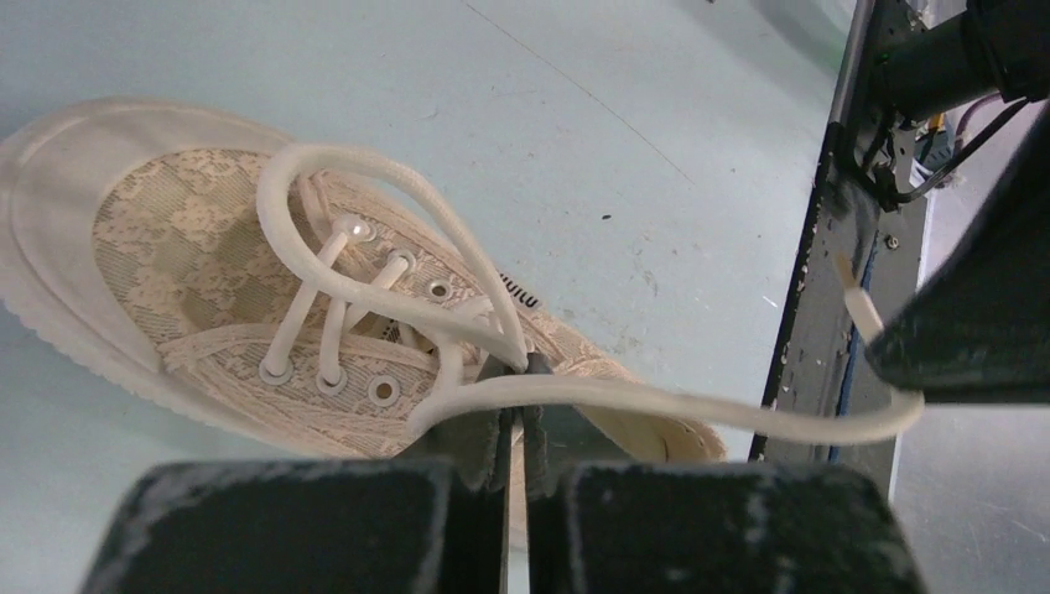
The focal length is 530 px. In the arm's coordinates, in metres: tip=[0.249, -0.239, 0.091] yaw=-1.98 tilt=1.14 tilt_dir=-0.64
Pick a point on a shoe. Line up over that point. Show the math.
Shoe: at (169, 229)
Where the gripper would land: (429, 376)
Gap right in the picture ≈ -0.093 m
Gap up in the picture ≈ 0.038 m
Picture right, in the arm's axes = (cos(yaw), sin(yaw)) = (cos(-1.98), sin(-1.98)) = (-0.398, -0.917)
Picture up, in the arm's axes = (-sin(yaw), cos(yaw)) = (0.917, -0.398)
Move = gap right × picture right + gap up × picture up = -0.093 × (-0.398, -0.917) + 0.038 × (0.917, -0.398) = (0.072, 0.070) m
Target = tip + move = (0.249, -0.239) + (0.072, 0.070) = (0.321, -0.169) m
Distance to move = √(0.072² + 0.070²) = 0.100 m
Lined up to begin with (within 0.02 m)? 0.100 ≥ 0.02, so no
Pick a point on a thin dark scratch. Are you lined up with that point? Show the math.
Thin dark scratch: at (559, 68)
Where the gripper would land: (429, 376)
Gap right in the picture ≈ 0.065 m
Gap up in the picture ≈ 0.166 m
Picture right, in the arm's axes = (cos(yaw), sin(yaw)) = (cos(-1.98), sin(-1.98)) = (-0.398, -0.917)
Picture up, in the arm's axes = (-sin(yaw), cos(yaw)) = (0.917, -0.398)
Move = gap right × picture right + gap up × picture up = 0.065 × (-0.398, -0.917) + 0.166 × (0.917, -0.398) = (0.126, -0.126) m
Target = tip + move = (0.249, -0.239) + (0.126, -0.126) = (0.375, -0.365) m
Distance to move = √(0.126² + (-0.126)²) = 0.178 m
Lined up (within 0.02 m)? 0.178 ≥ 0.02, so no
